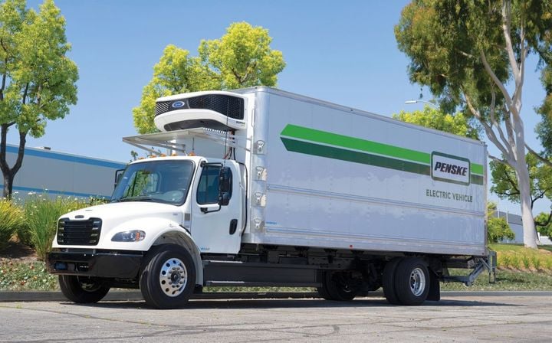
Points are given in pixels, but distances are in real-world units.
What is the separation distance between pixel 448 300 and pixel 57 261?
414 inches

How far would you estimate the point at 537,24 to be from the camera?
38281mm

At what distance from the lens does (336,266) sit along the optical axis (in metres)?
15.2

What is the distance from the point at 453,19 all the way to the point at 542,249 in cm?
1258

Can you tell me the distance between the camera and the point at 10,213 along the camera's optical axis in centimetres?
1828

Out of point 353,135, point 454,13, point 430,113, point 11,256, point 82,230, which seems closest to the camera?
point 82,230

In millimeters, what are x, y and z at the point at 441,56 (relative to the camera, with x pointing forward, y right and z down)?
(39375, 8594, -6002)

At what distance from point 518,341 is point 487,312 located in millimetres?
5281

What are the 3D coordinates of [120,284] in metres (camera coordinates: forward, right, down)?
(12.55, -2.57, 1.87)

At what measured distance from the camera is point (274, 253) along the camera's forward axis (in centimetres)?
1397

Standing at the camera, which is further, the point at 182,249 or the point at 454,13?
the point at 454,13

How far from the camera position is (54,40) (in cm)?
3662

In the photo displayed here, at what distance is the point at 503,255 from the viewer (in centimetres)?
3278

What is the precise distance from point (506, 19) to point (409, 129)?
2381 cm

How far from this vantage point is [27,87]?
120ft

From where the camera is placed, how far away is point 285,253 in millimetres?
14164

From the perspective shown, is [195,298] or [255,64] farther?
[255,64]

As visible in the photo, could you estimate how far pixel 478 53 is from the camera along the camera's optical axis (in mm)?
39094

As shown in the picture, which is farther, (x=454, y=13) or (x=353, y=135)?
(x=454, y=13)

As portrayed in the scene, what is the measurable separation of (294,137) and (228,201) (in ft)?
6.19

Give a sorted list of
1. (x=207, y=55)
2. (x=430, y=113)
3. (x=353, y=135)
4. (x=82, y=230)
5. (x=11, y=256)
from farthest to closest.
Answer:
(x=430, y=113)
(x=207, y=55)
(x=11, y=256)
(x=353, y=135)
(x=82, y=230)

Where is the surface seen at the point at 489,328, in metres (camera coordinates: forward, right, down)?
(10.60, 2.99, 2.20)

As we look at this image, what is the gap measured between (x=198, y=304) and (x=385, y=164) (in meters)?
4.80
